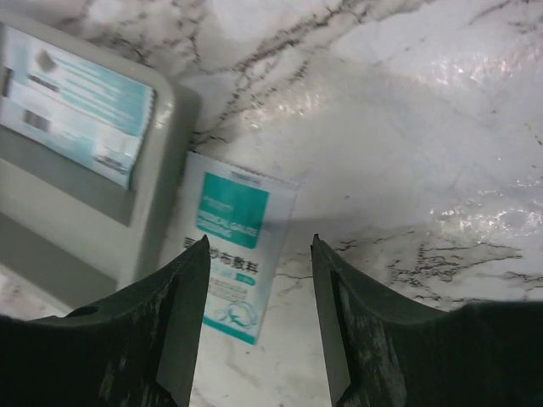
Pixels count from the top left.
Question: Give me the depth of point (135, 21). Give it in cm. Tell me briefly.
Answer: The camera sees point (135, 21) at a depth of 16.5 centimetres.

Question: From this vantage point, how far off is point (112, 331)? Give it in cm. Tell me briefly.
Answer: From the lens, point (112, 331) is about 6.1 centimetres away.

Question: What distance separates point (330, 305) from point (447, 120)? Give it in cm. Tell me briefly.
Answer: The distance of point (330, 305) from point (447, 120) is about 8.9 centimetres.

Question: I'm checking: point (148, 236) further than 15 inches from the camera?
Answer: No

